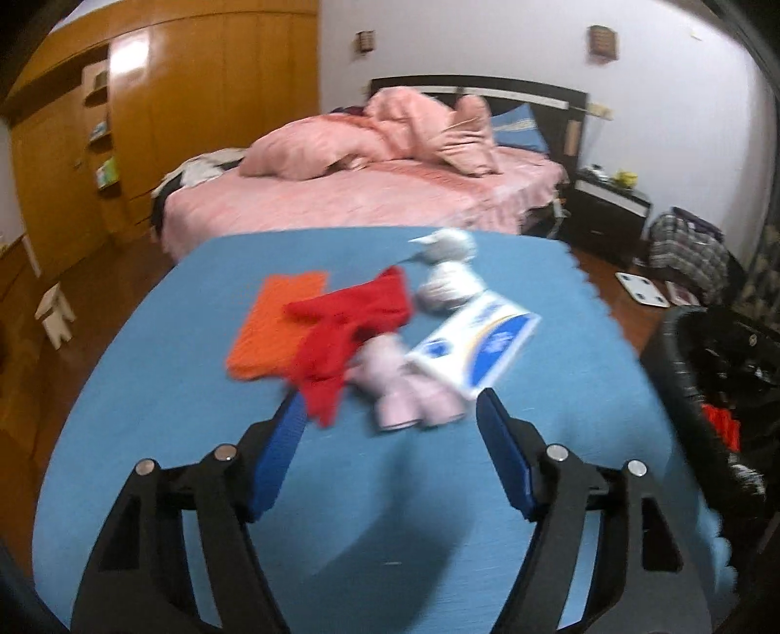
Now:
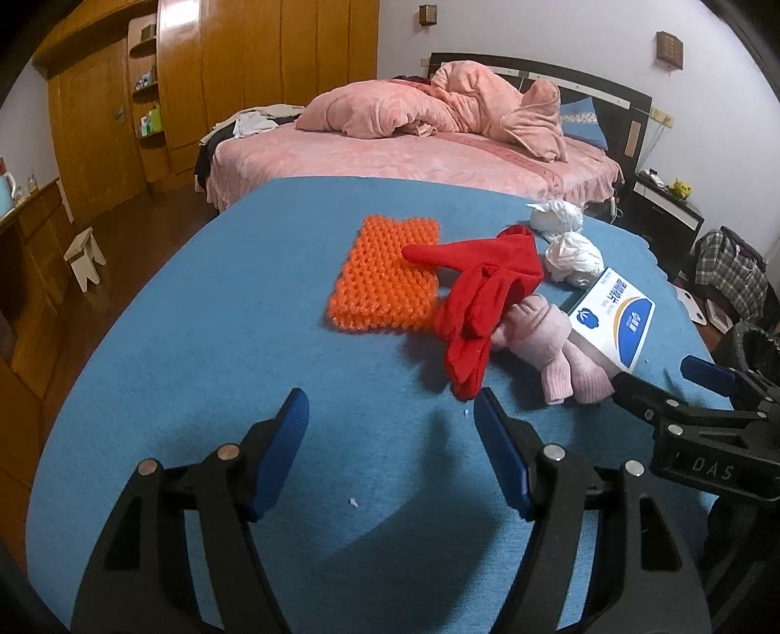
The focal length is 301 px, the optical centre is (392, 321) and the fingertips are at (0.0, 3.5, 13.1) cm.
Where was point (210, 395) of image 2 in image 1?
[149, 437]
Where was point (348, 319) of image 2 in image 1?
[240, 371]
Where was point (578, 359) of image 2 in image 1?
[417, 387]
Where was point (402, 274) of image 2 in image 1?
[284, 328]
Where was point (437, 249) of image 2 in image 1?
[312, 302]
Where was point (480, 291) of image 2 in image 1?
[326, 340]
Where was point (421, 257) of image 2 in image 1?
[300, 311]
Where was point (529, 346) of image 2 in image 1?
[368, 381]
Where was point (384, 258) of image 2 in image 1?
[274, 314]
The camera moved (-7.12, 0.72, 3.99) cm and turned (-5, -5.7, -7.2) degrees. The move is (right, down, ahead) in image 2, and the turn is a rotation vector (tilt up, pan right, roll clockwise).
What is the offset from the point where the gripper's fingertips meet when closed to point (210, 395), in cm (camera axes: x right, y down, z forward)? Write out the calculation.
Match in image 1: (149, 437)
Lens distortion: too large to triangulate
Depth by eye ≈ 14.5 cm
Right of the camera ≈ -10.4 cm
Down from the camera ≈ 4.2 cm
From the fingertips = (right, down, depth) − fingertips = (-10.4, 4.2, 14.5) − (0.0, 3.5, 13.1) = (-10.4, 0.7, 1.4) cm
Between the fingers? no
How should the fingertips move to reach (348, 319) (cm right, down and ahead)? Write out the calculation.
Match in image 1: (240, 371)
Lens distortion: too large to triangulate
Depth by eye ≈ 17.4 cm
Right of the camera = (x − centre x) × depth ÷ focal length = (348 − 392) × 17.4 ÷ 301 = -2.5 cm
Down from the camera = (y − centre y) × depth ÷ focal length = (319 − 321) × 17.4 ÷ 301 = -0.1 cm
From the fingertips = (right, down, depth) − fingertips = (-2.5, -0.1, 17.4) − (0.0, 3.5, 13.1) = (-2.5, -3.6, 4.3) cm
Between the fingers? no
